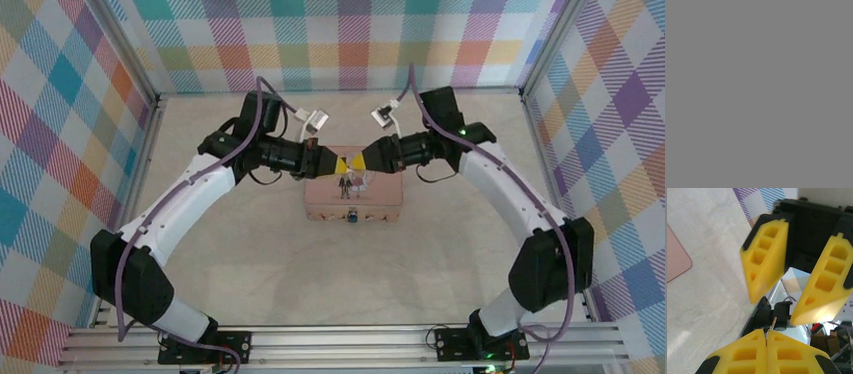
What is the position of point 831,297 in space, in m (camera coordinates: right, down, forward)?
(0.042, 0.010, 0.087)

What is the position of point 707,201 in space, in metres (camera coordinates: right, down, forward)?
(-0.159, -0.243, 0.468)

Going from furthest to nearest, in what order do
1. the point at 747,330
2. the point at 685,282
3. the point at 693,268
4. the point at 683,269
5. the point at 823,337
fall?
the point at 823,337 → the point at 747,330 → the point at 693,268 → the point at 685,282 → the point at 683,269

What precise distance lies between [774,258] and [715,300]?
1.134 feet

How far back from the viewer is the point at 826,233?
0.12 meters

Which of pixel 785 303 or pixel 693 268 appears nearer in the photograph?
pixel 693 268

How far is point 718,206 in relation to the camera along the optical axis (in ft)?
1.65

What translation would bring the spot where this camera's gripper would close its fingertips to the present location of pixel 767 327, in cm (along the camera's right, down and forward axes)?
(2.0, 12.3, 42.5)

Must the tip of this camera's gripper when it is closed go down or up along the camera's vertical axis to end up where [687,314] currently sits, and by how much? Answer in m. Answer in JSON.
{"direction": "down", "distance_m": 0.042}

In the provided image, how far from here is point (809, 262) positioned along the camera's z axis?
0.15m

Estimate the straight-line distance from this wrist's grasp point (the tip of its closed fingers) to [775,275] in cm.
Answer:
5.5

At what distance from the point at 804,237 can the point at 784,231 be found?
3.4 cm

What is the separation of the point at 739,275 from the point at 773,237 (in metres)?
0.42

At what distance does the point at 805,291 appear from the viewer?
0.09 meters

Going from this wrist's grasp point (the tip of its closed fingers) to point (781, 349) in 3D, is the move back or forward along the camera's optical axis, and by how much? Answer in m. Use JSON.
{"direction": "back", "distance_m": 0.023}

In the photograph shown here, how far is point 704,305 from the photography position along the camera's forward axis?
39.0cm

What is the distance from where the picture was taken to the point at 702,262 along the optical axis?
0.41m

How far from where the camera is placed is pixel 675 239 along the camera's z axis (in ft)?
0.87

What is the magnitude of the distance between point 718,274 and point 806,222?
36.3 centimetres

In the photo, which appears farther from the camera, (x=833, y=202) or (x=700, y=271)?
(x=700, y=271)

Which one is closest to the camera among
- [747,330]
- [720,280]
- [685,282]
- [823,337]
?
[685,282]

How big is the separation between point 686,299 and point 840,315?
0.38 meters

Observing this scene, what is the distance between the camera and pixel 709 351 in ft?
1.24

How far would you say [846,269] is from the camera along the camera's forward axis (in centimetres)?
9.1

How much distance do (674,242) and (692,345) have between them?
0.23 metres

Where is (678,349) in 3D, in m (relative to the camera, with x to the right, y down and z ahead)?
(-0.169, 0.143, 0.320)
